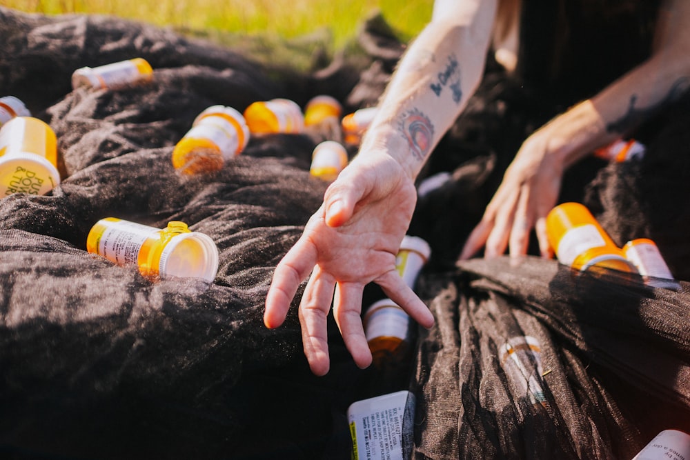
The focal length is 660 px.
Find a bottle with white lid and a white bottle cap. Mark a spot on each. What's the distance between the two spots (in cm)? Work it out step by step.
Bottle with white lid: pixel (155, 249), depth ≈ 39.6 cm
White bottle cap: pixel (190, 257), depth ≈ 40.8 cm
Difference across the image ≈ 1.9 cm
Depth difference = 40.8 - 39.6 = 1.2 cm
Distance = √(difference across the image² + depth difference²) = √(1.9² + 1.2²) = 2.2 cm
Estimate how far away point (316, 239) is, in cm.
37.8
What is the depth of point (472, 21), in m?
0.596
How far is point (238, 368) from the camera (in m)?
0.361
